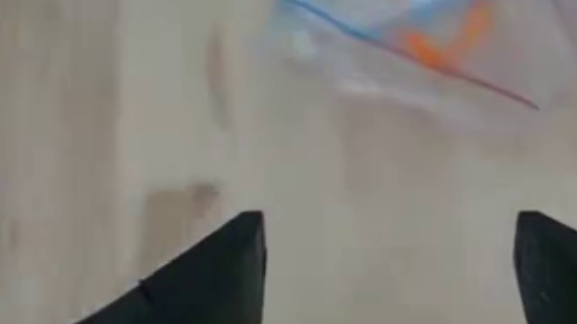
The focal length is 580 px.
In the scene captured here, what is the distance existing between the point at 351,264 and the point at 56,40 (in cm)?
15.6

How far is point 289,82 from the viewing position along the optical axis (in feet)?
0.760

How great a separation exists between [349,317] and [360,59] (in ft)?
0.326

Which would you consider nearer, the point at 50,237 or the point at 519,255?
the point at 519,255

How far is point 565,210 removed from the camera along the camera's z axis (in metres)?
0.202

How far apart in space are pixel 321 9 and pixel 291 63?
0.088ft

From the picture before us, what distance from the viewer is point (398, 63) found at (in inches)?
8.92

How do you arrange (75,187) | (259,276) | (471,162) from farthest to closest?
(75,187)
(471,162)
(259,276)

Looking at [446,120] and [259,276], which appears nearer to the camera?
[259,276]

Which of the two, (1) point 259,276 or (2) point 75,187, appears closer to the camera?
(1) point 259,276

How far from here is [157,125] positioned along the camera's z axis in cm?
23.6

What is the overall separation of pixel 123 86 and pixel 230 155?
5.5 cm

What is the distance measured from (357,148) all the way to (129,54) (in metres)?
0.103

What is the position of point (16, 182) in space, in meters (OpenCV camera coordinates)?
(-0.105, 0.008, 0.239)

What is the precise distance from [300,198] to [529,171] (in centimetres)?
8.6

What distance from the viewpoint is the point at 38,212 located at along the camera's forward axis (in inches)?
9.20

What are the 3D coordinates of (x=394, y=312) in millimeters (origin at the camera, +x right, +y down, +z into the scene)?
(38, 53, 203)

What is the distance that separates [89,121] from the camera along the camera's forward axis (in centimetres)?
24.1

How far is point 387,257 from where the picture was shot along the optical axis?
208 mm

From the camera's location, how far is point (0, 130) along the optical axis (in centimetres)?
24.6

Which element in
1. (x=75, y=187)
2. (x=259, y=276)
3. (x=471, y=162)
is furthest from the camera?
(x=75, y=187)

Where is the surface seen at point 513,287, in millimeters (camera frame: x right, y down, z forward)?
(80, 44, 198)

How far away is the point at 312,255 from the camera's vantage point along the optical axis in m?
0.212
